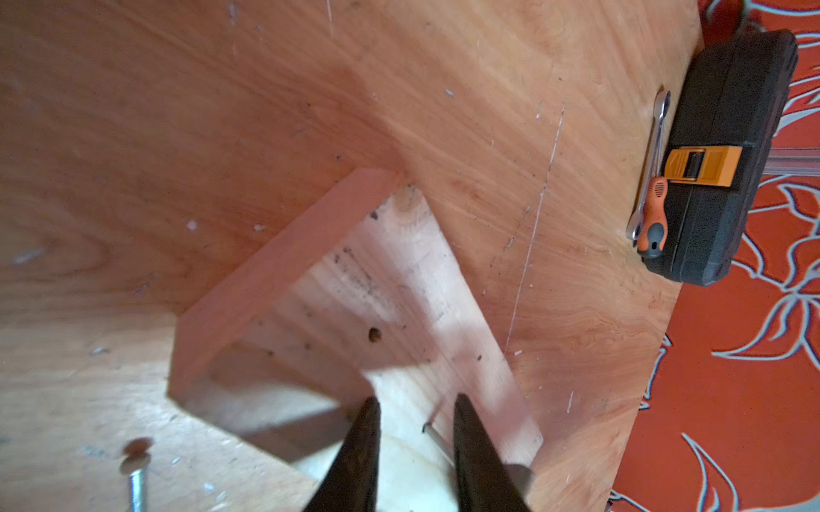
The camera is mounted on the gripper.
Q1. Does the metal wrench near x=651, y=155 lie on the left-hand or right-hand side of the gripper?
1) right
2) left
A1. 1) right

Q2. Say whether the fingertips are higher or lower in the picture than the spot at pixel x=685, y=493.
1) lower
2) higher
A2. 2) higher

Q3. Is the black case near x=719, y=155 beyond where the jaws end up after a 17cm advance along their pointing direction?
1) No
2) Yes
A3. 2) Yes

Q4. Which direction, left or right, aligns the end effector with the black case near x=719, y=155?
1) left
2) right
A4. 2) right

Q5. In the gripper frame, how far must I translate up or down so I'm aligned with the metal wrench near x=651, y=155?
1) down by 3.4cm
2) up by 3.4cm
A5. 2) up by 3.4cm

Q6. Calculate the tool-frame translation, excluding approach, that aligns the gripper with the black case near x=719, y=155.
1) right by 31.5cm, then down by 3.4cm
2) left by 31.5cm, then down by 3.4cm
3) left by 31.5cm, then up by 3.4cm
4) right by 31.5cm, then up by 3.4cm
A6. 4) right by 31.5cm, then up by 3.4cm

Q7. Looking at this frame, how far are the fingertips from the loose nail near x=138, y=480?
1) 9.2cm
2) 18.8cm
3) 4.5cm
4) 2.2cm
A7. 1) 9.2cm

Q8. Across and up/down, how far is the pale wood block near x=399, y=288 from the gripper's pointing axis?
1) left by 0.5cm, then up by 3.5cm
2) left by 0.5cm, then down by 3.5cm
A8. 1) left by 0.5cm, then up by 3.5cm

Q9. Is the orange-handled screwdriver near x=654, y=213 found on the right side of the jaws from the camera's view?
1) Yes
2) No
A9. 1) Yes

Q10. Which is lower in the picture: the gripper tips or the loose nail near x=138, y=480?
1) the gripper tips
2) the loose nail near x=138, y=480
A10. 2) the loose nail near x=138, y=480

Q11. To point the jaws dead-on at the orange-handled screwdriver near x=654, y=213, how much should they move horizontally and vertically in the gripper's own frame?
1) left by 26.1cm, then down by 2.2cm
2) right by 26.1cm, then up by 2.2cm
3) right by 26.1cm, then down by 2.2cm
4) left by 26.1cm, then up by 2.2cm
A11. 3) right by 26.1cm, then down by 2.2cm

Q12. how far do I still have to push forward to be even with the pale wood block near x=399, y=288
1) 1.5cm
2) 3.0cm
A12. 1) 1.5cm

